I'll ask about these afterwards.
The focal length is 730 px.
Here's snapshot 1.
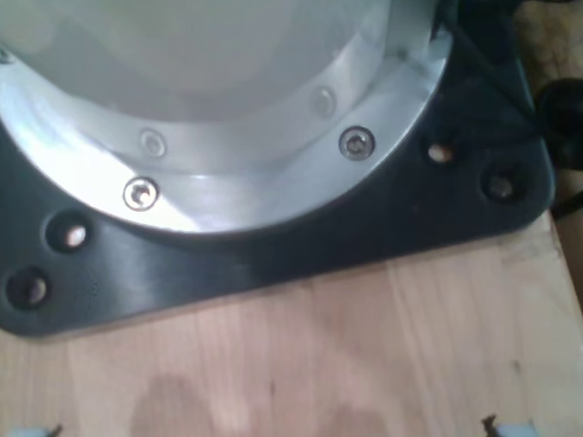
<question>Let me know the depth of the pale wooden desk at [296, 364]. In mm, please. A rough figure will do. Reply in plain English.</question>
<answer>The camera is 181 mm from the pale wooden desk at [296, 364].</answer>
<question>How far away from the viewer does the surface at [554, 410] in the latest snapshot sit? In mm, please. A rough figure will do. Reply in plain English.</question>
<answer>It's 175 mm away.</answer>
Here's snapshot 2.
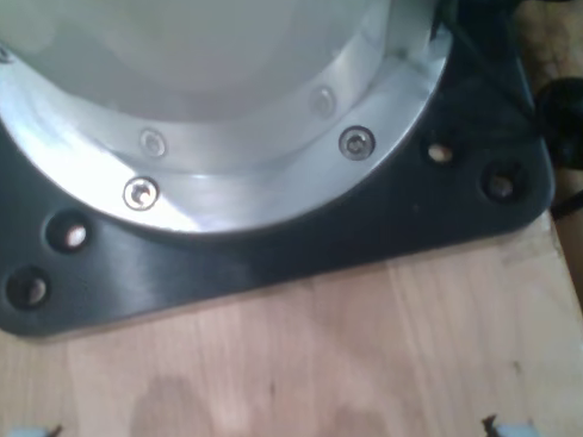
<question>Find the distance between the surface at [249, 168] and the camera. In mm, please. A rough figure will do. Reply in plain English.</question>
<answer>Looks like 177 mm.</answer>
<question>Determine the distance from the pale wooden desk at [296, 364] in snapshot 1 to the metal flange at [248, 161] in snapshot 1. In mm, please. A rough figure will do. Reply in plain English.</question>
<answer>Best guess: 52 mm.</answer>
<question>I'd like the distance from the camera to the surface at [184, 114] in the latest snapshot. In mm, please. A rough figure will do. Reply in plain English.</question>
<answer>It's roughly 152 mm from the lens.</answer>
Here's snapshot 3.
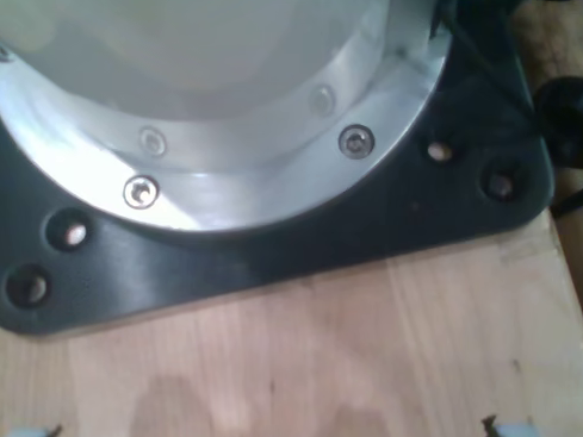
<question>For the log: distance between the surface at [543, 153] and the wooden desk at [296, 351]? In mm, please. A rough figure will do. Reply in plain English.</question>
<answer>Around 80 mm, point to point.</answer>
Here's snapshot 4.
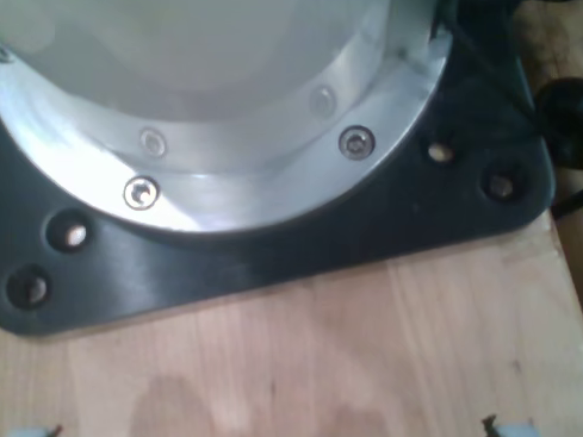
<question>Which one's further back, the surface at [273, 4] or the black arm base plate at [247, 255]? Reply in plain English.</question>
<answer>It's the black arm base plate at [247, 255].</answer>
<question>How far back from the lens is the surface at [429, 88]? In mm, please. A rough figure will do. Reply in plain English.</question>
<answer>180 mm from the camera.</answer>
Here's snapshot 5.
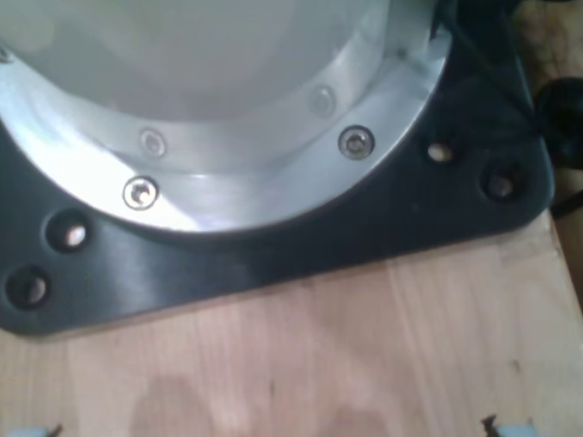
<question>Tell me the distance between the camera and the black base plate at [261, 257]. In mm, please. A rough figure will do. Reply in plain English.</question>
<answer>It's 185 mm away.</answer>
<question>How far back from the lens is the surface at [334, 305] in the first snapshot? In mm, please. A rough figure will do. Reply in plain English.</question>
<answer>About 184 mm from the camera.</answer>
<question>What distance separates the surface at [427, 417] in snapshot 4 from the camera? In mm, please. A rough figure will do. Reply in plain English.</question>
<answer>Roughly 177 mm from the viewpoint.</answer>
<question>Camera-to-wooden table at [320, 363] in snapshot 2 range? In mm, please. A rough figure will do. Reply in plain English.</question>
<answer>Somewhere near 181 mm.</answer>
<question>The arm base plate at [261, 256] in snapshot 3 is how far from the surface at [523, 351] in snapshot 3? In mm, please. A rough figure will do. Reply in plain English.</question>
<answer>That's roughly 69 mm.</answer>
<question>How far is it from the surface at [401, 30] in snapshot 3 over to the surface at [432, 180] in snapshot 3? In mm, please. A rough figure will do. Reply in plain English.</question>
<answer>I'd say 38 mm.</answer>
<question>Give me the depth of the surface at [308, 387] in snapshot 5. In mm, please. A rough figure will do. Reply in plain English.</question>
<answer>180 mm, roughly.</answer>
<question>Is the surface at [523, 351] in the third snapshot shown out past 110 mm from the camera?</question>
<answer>yep</answer>
